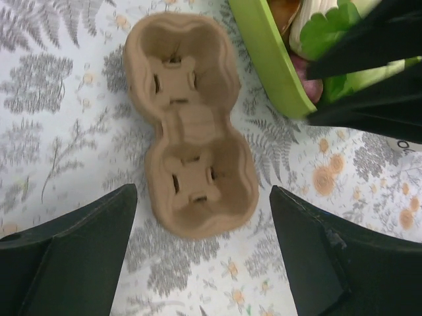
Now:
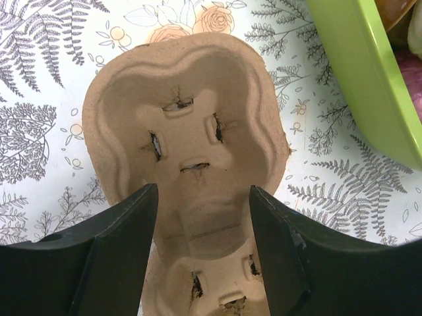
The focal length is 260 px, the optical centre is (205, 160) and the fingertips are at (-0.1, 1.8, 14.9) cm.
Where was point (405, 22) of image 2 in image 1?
[287, 34]
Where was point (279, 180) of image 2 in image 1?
[234, 101]
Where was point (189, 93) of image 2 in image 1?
[181, 53]
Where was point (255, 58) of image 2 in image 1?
[223, 33]
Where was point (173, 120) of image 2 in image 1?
[168, 69]
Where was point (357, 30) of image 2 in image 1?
[266, 31]
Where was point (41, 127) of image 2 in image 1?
[60, 73]
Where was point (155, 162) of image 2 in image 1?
[155, 94]
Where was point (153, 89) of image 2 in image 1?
[164, 42]
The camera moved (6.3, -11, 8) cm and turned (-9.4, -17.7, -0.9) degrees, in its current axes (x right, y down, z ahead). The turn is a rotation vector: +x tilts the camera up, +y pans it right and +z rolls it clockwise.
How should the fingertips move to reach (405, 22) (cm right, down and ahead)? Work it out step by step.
Match in image 1: (287, 34)
Lens distortion: small
With the camera's turn undone = (287, 34) rotated by (9.4, 17.7, 0.9) degrees = (409, -52)
Shift in y = -52 - 22 = -74 px
Pixels from centre = -52 - 160 = -212 px
Depth = (focal length * move down - pixels from centre * move ahead) / shift = (260 * (-11) - (-212) * 8) / (-74) = (-2860 - (-1696)) / (-74) = -1164 / (-74) = 15.7 cm
Right of the camera ≈ 12.2 cm
Down from the camera ≈ -8.5 cm
From the fingertips = (right, down, depth) - fingertips = (12.2, -8.5, 15.7) - (-0.1, 1.8, 14.9) = (12.3, -10.3, 0.8) cm
Between the fingers? no
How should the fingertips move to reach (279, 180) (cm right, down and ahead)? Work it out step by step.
Match in image 1: (234, 101)
Lens distortion: small
With the camera's turn undone = (234, 101) rotated by (9.4, 17.7, 0.9) degrees = (327, 47)
Shift in y = 47 - 180 = -133 px
Pixels from centre = 47 - 160 = -113 px
Depth = (focal length * move down - pixels from centre * move ahead) / shift = (260 * (-11) - (-113) * 8) / (-133) = (-2860 - (-904)) / (-133) = -1956 / (-133) = 14.7 cm
Right of the camera = (x - centre x) * depth / focal length = (279 - 205) * 14.7 / 260 = 4.2 cm
Down from the camera = (y - centre y) * depth / focal length = (180 - 160) * 14.7 / 260 = 1.1 cm
From the fingertips = (right, down, depth) - fingertips = (4.2, 1.1, 14.7) - (-0.1, 1.8, 14.9) = (4.3, -0.7, -0.2) cm
Between the fingers? maybe
